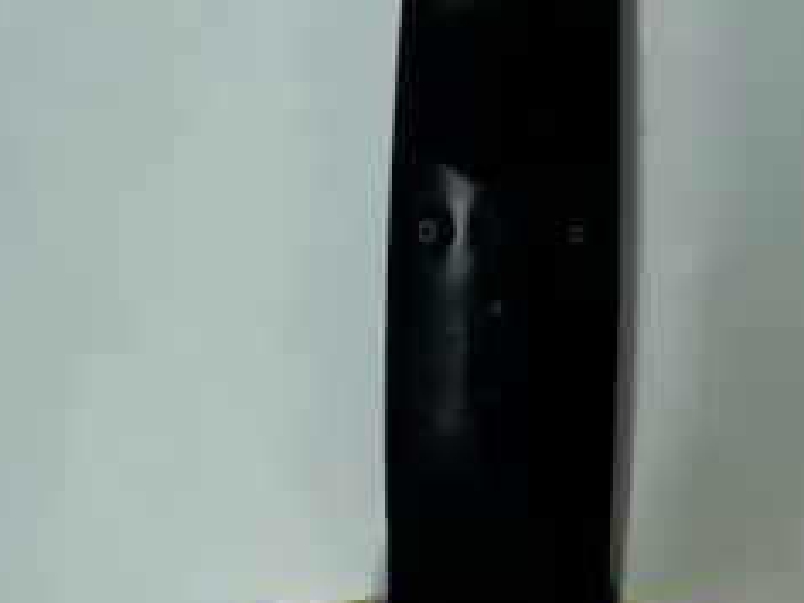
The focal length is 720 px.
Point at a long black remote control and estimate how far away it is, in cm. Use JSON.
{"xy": [499, 427], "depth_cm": 10.9}
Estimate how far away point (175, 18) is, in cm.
13.3
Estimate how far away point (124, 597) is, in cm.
12.8
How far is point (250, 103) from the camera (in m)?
0.132
